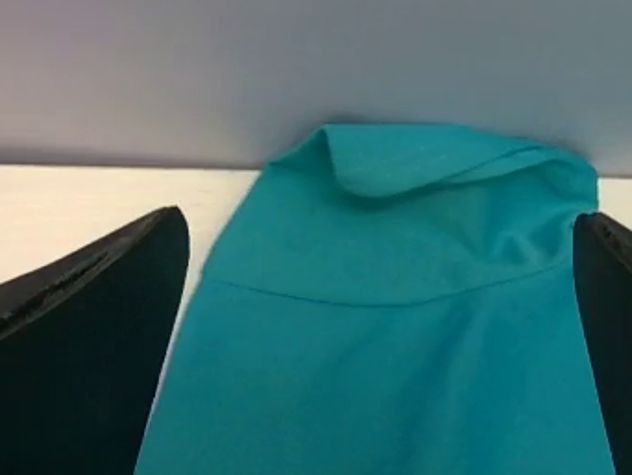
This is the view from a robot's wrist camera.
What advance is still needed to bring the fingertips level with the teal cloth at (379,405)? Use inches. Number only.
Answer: 0.7
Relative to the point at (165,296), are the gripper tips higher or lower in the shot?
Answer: higher
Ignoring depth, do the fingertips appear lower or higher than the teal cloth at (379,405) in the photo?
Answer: higher
